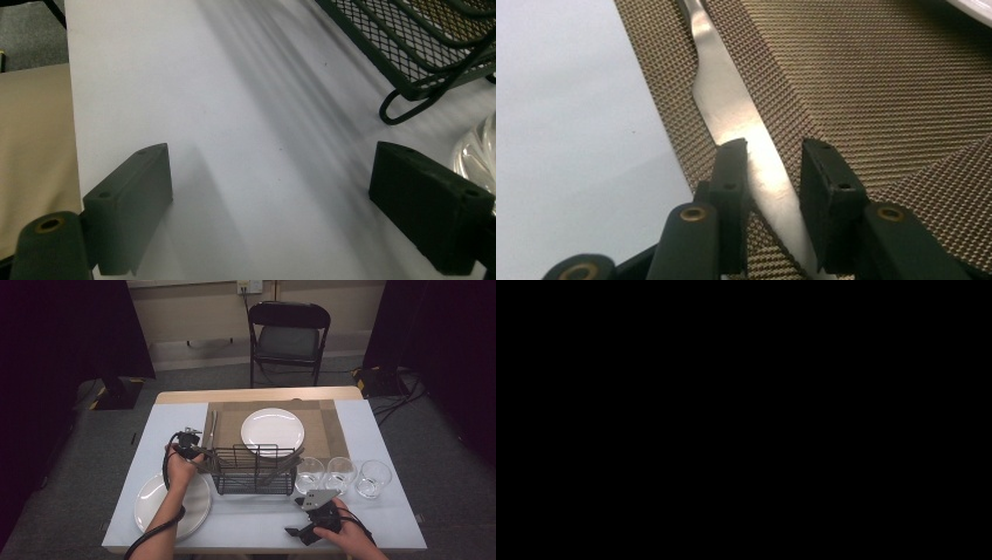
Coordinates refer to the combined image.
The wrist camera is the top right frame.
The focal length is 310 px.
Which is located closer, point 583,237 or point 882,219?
point 882,219

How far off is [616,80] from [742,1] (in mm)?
70

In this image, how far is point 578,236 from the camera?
0.103 meters

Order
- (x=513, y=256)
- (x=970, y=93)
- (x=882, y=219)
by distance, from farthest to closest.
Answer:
(x=970, y=93) > (x=513, y=256) > (x=882, y=219)

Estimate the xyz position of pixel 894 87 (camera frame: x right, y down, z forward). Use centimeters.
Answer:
(6.7, -2.3, 13.9)

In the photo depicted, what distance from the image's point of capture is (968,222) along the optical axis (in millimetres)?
117

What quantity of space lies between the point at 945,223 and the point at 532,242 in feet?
0.481

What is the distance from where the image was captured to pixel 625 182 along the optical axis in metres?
0.111

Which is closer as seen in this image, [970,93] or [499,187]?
[499,187]

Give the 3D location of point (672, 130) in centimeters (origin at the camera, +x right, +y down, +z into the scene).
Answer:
(-2.8, -0.4, 12.1)

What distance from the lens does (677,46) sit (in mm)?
137

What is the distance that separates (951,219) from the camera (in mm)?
116

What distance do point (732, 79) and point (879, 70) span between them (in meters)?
0.068

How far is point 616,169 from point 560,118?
0.101ft

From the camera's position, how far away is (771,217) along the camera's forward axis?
9.9 centimetres

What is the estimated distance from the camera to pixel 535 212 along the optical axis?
4.11 inches

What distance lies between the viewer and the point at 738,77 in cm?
13.1

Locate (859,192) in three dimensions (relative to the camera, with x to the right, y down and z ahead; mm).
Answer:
(27, 12, 71)

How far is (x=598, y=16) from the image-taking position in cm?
13.9

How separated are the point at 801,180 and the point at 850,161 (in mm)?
31

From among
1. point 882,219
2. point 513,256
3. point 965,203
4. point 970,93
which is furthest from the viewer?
point 970,93

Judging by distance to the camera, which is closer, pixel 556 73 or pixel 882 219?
pixel 882 219

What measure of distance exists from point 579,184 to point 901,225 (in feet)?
0.334
